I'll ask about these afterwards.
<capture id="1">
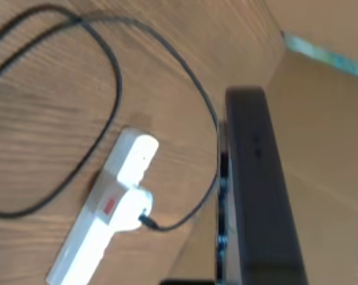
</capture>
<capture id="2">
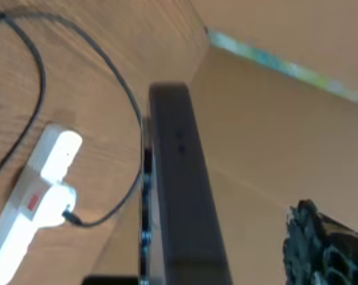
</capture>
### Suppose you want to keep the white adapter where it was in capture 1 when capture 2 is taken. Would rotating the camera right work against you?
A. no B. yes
B

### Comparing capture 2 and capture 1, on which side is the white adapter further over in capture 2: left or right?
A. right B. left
B

